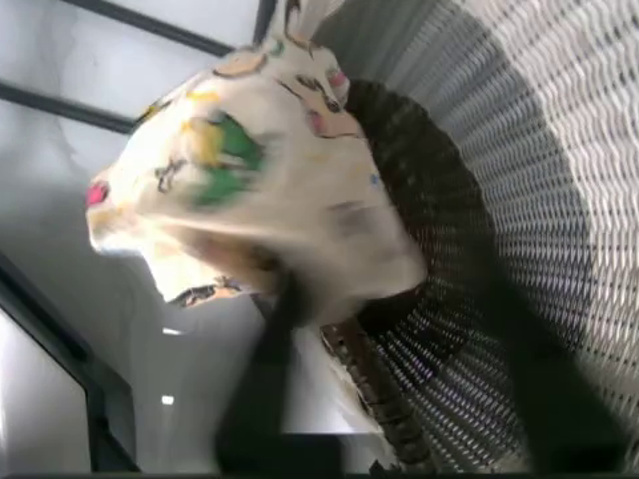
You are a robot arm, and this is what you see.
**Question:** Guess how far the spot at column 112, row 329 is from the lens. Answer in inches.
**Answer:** 23.6 inches

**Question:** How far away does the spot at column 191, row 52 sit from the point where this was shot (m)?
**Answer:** 0.607 metres

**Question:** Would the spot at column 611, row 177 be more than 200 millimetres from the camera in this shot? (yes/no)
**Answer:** Yes

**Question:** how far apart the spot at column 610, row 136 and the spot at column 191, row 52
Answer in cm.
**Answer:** 52.6 centimetres

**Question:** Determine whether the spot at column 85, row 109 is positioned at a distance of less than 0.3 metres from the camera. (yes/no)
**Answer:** No

